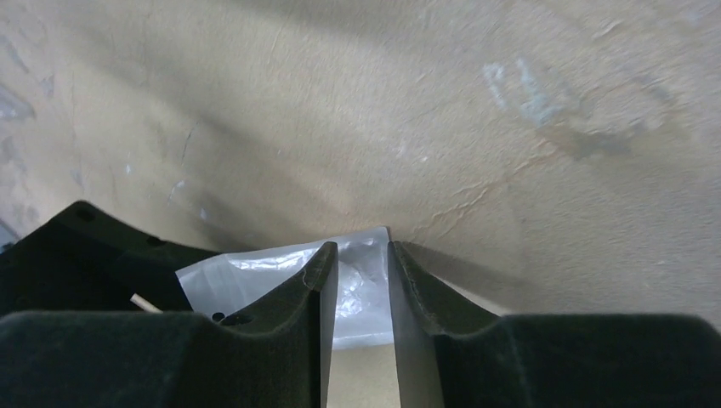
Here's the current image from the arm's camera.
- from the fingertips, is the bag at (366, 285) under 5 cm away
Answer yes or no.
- Yes.
